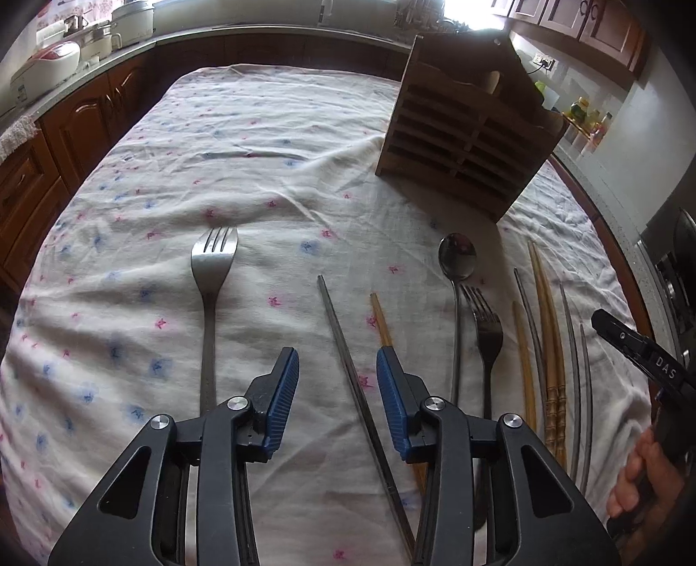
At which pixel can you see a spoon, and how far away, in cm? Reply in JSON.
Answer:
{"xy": [456, 270], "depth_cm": 18.6}

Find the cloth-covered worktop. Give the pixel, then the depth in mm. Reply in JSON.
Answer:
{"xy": [304, 130], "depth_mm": 259}

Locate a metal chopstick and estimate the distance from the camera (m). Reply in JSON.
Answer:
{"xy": [345, 353], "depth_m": 0.144}

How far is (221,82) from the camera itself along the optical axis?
0.330 metres

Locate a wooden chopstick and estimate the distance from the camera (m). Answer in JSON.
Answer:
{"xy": [380, 322], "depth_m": 0.158}

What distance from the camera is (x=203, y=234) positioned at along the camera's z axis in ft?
0.544

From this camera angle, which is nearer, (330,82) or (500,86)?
(500,86)

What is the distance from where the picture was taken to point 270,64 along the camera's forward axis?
33.29 inches

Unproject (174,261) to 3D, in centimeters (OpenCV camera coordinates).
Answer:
(-10.4, -1.6, 15.2)

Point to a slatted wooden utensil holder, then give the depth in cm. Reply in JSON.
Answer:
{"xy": [460, 135], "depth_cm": 18.3}

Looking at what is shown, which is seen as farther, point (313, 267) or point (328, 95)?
point (328, 95)

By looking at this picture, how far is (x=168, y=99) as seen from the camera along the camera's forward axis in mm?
285

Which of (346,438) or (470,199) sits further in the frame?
(470,199)

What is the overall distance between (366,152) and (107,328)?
27.0 cm

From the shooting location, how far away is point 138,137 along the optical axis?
0.223 metres

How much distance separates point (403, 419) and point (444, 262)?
142 millimetres

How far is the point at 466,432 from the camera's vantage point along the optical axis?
6.4 cm

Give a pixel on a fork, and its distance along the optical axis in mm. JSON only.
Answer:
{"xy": [211, 296], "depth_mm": 141}

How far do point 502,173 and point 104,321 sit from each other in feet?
1.096

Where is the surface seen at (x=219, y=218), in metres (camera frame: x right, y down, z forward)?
(-0.083, -0.048, 0.176)

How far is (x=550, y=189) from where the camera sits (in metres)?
0.352

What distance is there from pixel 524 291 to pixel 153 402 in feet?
0.938

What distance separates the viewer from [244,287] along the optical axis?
152mm
